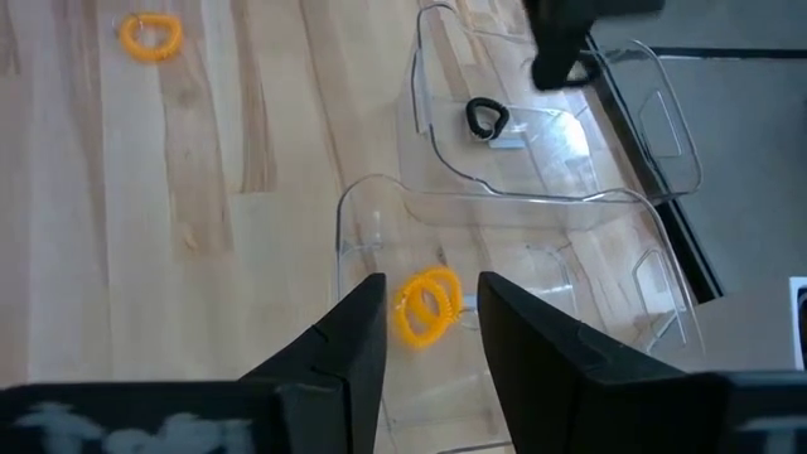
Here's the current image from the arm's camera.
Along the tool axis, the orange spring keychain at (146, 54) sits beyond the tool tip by 30 centimetres.
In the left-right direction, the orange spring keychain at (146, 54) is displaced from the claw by 24 centimetres to the left.
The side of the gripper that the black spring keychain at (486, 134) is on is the right.
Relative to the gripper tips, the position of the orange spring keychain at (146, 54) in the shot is higher.
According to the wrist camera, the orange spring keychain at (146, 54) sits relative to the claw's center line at 7 centimetres up.
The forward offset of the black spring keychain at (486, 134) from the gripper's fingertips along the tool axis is 34 centimetres.
